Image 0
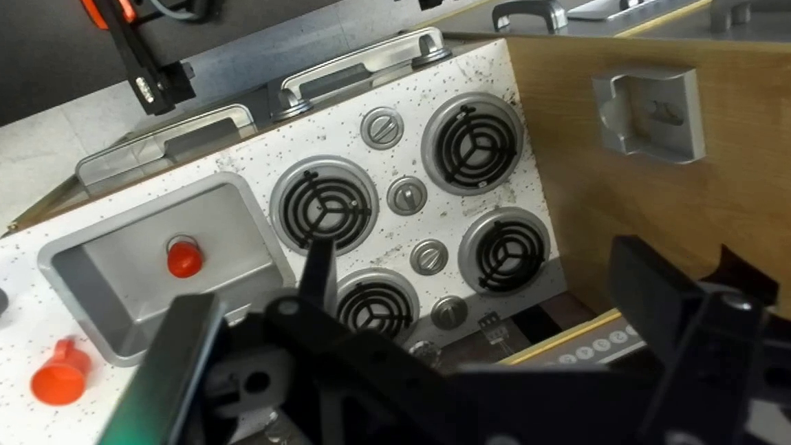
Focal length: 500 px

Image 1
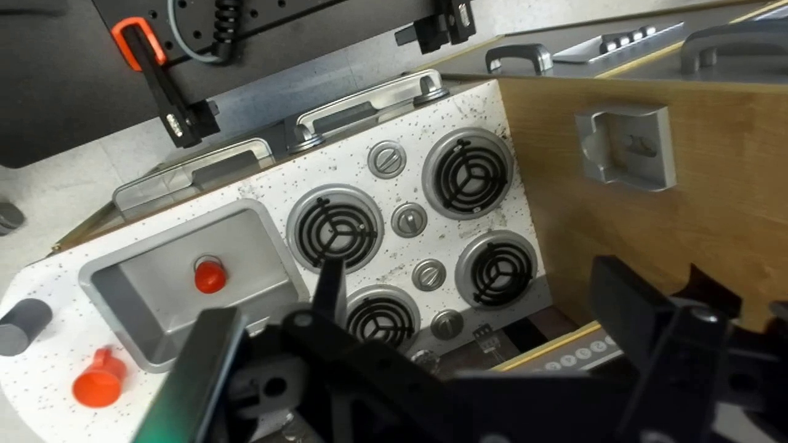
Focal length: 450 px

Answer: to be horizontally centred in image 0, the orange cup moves right.
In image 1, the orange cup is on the left.
